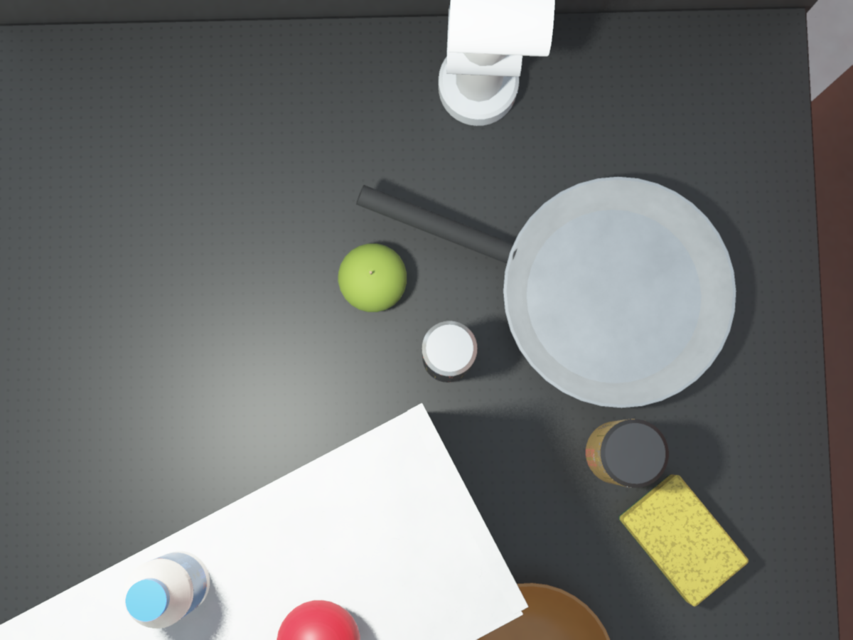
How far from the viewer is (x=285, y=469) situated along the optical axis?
1334 millimetres

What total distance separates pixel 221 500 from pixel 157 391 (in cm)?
13.4

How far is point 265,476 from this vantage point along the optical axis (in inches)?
52.49

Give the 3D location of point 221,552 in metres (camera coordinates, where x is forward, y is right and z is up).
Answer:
(1.047, -0.170, -0.193)

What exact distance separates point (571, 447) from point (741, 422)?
0.597 feet

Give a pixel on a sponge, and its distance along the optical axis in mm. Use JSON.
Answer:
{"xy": [683, 539], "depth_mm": 1288}

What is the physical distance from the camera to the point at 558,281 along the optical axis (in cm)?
134.9

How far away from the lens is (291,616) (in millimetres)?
996

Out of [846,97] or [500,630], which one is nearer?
[500,630]

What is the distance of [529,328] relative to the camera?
1.337 m

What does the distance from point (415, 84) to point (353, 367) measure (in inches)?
12.36

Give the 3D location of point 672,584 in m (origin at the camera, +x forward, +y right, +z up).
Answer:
(1.314, 0.256, -0.275)

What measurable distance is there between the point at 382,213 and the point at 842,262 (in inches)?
28.37

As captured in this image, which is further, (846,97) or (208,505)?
(846,97)

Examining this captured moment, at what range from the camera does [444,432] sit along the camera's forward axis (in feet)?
4.389

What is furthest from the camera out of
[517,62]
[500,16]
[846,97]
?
[846,97]

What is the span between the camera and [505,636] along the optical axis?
4.307 feet

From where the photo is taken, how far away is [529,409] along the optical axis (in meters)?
1.340
